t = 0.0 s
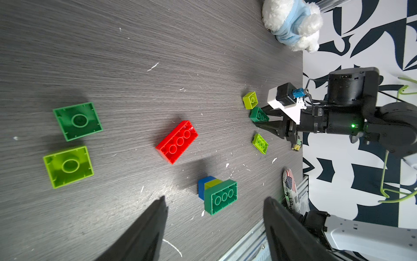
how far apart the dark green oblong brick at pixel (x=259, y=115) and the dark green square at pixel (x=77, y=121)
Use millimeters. 353
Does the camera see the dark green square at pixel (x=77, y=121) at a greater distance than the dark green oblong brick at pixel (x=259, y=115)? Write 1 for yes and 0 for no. 0
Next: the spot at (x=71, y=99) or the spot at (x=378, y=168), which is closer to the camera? spot at (x=71, y=99)
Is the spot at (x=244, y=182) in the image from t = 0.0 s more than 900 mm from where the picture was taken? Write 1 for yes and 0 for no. 0
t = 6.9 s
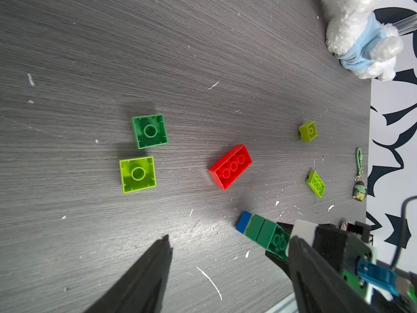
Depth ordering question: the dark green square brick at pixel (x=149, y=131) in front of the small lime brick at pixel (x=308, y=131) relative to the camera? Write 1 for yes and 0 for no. 1
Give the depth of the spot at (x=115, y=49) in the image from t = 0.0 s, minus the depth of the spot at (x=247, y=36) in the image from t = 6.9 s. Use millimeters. -92
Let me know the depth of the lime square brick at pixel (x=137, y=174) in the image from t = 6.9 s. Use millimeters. 195
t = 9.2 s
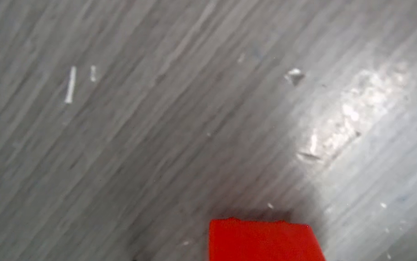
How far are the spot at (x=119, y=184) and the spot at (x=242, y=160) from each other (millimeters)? 37
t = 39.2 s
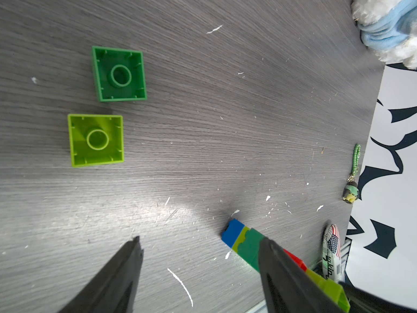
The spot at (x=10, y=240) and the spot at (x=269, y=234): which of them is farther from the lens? spot at (x=269, y=234)
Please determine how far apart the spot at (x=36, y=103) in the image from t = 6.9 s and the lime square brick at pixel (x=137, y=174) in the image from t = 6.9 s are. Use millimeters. 102
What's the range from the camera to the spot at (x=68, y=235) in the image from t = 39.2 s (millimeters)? 135
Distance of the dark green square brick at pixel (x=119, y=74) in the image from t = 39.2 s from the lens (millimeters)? 123
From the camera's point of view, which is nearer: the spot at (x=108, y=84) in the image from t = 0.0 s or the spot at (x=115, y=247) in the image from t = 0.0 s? spot at (x=115, y=247) in the image from t = 0.0 s
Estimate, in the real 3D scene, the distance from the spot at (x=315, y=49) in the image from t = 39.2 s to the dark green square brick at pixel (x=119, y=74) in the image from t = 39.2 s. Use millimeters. 331
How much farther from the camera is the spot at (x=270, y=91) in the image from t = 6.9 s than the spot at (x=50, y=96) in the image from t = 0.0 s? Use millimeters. 160
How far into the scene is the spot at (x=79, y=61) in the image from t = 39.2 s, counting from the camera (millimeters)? 119
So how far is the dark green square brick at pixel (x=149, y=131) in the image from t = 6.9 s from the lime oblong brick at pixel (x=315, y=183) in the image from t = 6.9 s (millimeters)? 376
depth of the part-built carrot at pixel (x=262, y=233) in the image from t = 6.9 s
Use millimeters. 234
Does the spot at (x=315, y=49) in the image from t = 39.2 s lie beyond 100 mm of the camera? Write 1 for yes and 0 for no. 1
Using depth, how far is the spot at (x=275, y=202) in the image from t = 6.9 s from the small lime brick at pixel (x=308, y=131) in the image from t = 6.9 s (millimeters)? 155
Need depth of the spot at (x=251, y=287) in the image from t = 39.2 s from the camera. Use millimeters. 323
